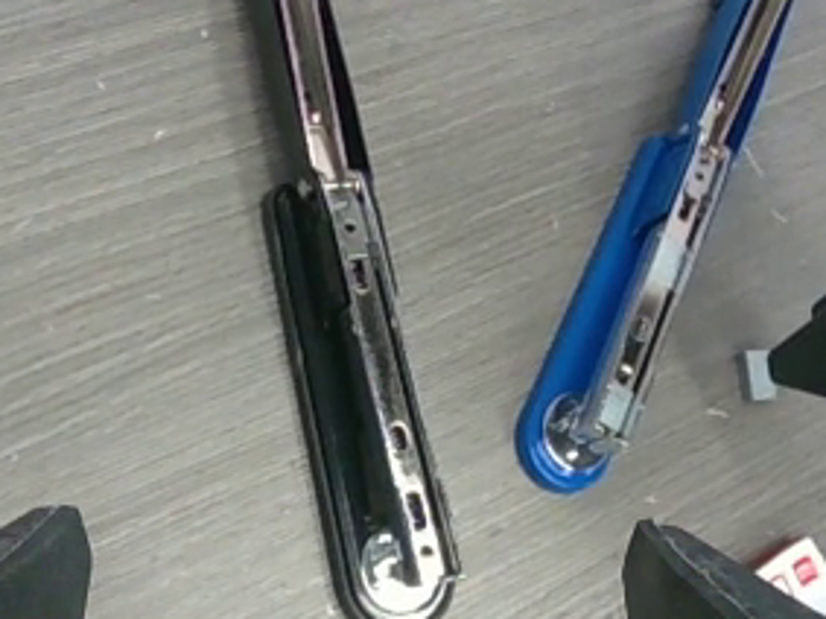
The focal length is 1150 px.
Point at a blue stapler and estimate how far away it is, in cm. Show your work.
Position in the image: (585, 401)
Opposite edges: (632, 169), (718, 206)
Size in the image = √((718 − 632)² + (206 − 169)²) = 94 px
Physical size ≈ 3.6 cm
Distance from the camera = focal length × physical size / size in the image = 1150 × 3.6 / 94 = 44.0 cm
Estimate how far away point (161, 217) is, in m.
0.382
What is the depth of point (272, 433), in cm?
38.2
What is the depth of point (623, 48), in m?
0.469
